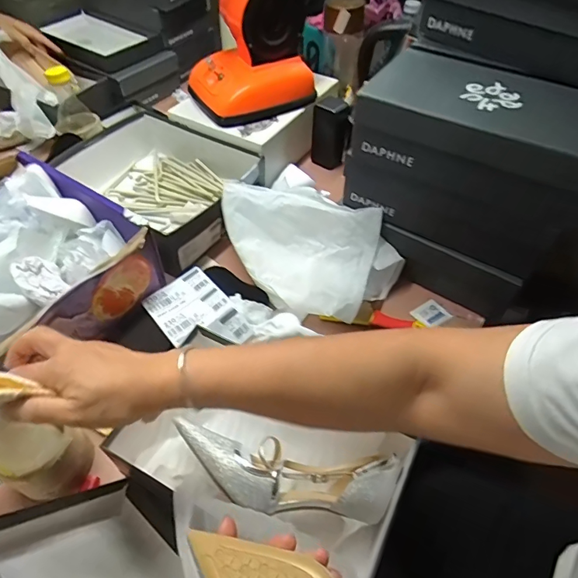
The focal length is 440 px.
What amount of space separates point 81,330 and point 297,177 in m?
0.469

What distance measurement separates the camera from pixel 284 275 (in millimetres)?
681

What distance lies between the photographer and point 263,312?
650mm

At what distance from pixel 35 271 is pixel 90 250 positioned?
0.073 m

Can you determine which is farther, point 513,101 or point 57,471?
point 513,101

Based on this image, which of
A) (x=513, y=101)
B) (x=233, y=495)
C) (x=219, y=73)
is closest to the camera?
(x=233, y=495)

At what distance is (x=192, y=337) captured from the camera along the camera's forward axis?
1.833 ft

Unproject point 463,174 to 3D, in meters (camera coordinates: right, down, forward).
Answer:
(0.217, -0.142, 0.550)

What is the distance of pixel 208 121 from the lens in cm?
81.1

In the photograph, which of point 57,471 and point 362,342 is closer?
point 362,342

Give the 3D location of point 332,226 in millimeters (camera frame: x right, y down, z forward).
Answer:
(66, -95, 674)

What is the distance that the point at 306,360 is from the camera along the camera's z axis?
0.339 m

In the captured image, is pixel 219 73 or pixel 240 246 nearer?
pixel 240 246

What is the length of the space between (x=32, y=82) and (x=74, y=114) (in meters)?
0.245

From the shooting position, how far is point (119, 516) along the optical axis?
492mm

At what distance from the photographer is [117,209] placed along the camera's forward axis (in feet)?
2.014

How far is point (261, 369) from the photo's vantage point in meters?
0.344

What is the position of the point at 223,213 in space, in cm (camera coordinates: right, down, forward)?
(-10.5, -12.1, 70.6)

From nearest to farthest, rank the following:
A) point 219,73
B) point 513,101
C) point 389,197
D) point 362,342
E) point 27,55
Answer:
point 362,342 < point 513,101 < point 389,197 < point 219,73 < point 27,55

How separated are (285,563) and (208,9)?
119.4 cm

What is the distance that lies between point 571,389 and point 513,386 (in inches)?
1.19

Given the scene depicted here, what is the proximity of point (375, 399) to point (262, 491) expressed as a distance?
0.194m

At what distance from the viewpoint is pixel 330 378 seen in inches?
13.33
